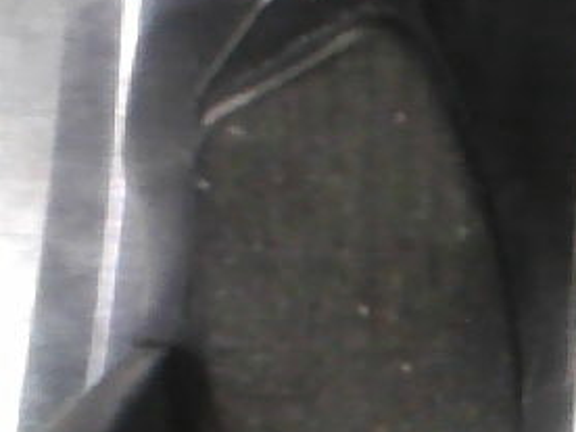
**Question:** How far from the camera would you say pixel (153,182) is?
[A] 11.8 cm
[B] 3.2 cm
[C] 7.6 cm
[D] 4.9 cm
**Answer:** [A] 11.8 cm

**Question:** Depth estimate for pixel (524,134), please.
[A] 39.2 cm
[B] 11.4 cm
[C] 25.9 cm
[D] 17.2 cm
**Answer:** [B] 11.4 cm

**Question:** i need the depth for pixel (493,103)
[A] 6.7 cm
[B] 11.3 cm
[C] 4.0 cm
[D] 2.4 cm
**Answer:** [B] 11.3 cm

**Question:** How far away from the viewer does pixel (46,197) sit?
[A] 22.7 cm
[B] 3.3 cm
[C] 6.3 cm
[D] 11.9 cm
**Answer:** [D] 11.9 cm

**Question:** How far does pixel (42,380) sit from pixel (493,103)?
[A] 6.3 cm
[B] 11.8 cm
[C] 22.2 cm
[D] 41.7 cm
**Answer:** [A] 6.3 cm

